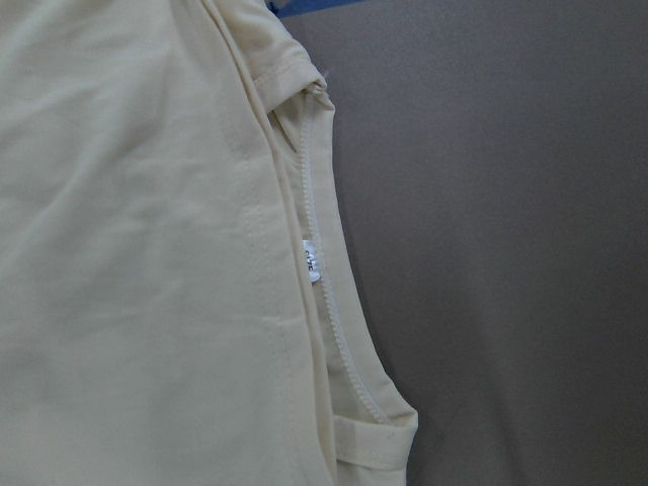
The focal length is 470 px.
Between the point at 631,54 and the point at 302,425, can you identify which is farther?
the point at 631,54

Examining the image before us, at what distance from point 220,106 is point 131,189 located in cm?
6.1

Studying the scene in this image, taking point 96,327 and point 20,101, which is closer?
point 96,327

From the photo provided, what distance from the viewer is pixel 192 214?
0.738 feet

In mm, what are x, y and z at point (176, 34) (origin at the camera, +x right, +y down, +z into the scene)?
(-79, -109, 247)

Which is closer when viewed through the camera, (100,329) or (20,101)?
(100,329)

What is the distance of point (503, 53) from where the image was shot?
0.784 feet

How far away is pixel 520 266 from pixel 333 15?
0.525ft

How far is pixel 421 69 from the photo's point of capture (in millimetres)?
240

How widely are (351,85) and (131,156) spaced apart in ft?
0.39

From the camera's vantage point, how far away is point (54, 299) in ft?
0.73

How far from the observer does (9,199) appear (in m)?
0.23

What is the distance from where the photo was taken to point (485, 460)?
209mm

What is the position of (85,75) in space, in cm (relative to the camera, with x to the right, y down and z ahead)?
(-12.6, -8.7, 24.6)

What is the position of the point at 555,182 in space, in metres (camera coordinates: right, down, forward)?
(0.112, -0.029, 0.227)

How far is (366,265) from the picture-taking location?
225mm

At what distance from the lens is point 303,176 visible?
23.2cm

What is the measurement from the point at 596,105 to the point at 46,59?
0.28m

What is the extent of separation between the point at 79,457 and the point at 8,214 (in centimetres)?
12.1

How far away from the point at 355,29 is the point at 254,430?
0.20 meters

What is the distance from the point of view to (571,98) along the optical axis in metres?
0.23
